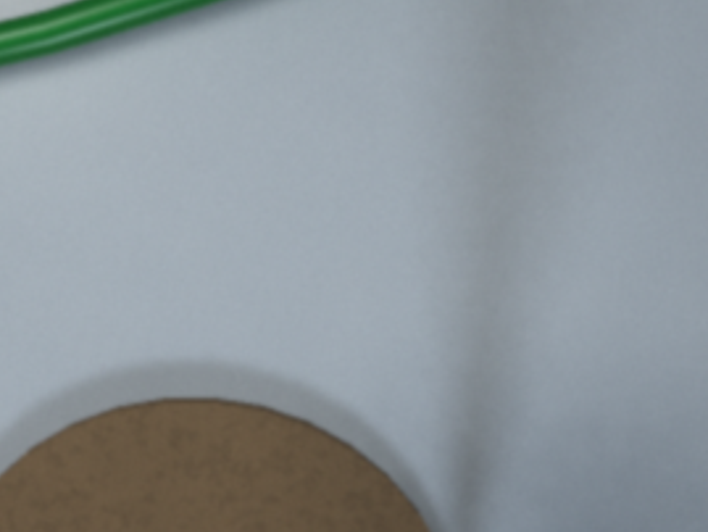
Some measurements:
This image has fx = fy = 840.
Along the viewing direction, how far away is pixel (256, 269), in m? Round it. 0.15 m or so.
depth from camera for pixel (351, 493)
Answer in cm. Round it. Estimated at 15 cm.
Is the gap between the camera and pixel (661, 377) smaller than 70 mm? no
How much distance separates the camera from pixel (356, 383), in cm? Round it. About 15 cm from the camera.
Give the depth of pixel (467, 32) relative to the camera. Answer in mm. Its depth is about 149 mm.
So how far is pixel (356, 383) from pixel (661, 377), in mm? It comes to 53 mm.
